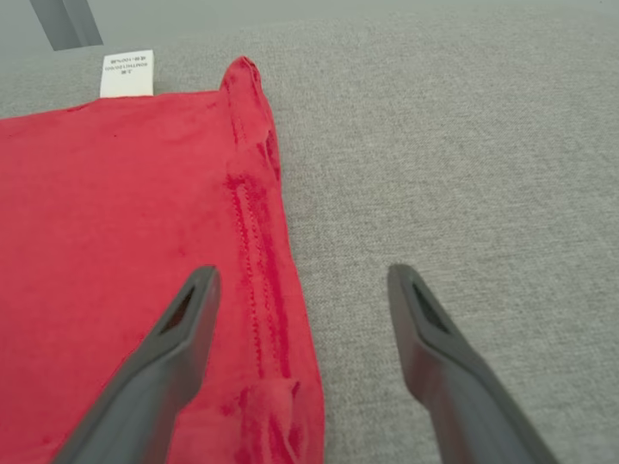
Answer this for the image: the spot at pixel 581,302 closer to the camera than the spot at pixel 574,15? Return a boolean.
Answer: true
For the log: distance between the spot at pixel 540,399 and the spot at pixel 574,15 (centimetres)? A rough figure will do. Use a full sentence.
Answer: The spot at pixel 574,15 lies at a distance from the spot at pixel 540,399 of about 32 centimeters.
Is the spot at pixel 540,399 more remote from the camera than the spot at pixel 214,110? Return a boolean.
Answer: false
